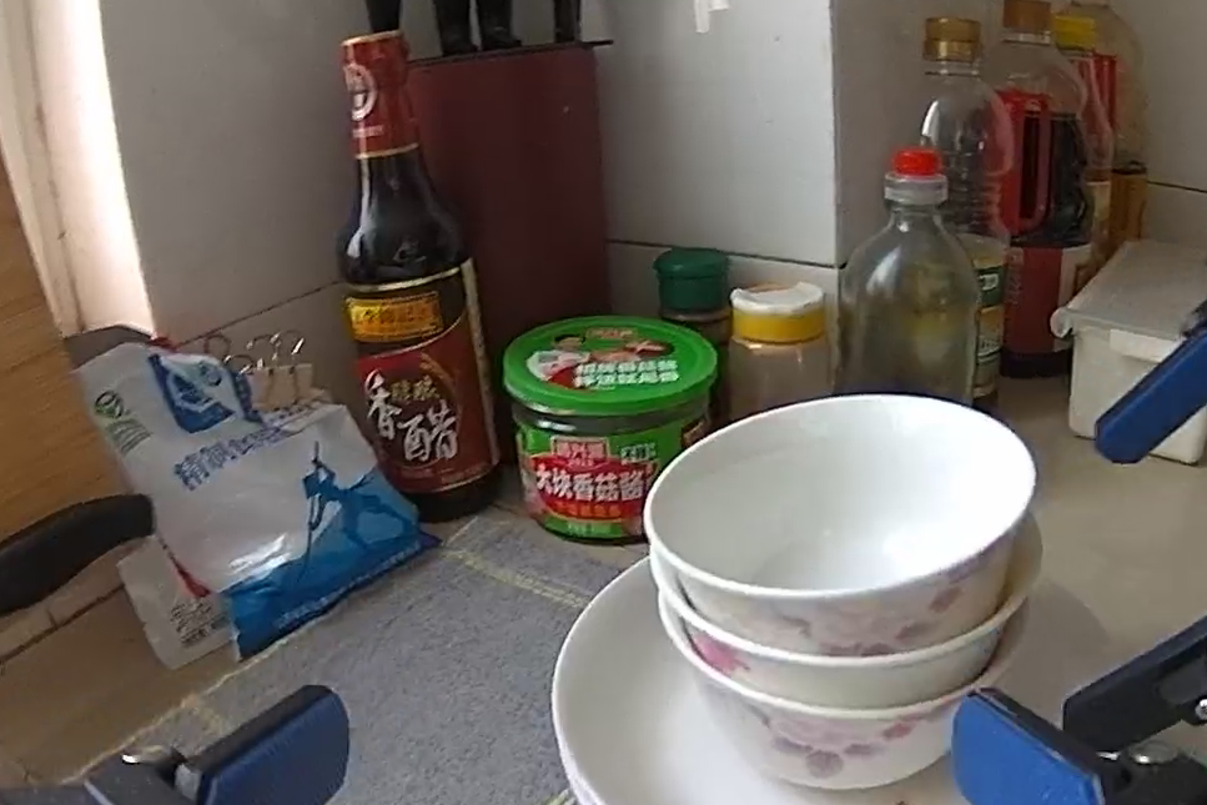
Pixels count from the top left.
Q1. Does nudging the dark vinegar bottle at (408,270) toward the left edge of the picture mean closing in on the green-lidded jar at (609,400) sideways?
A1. No

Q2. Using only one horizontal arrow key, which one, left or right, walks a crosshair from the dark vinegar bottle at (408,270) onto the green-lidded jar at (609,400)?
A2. Right

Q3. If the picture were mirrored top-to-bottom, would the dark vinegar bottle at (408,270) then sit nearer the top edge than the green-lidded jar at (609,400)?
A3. No

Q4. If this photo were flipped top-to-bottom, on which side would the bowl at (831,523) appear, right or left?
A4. Right

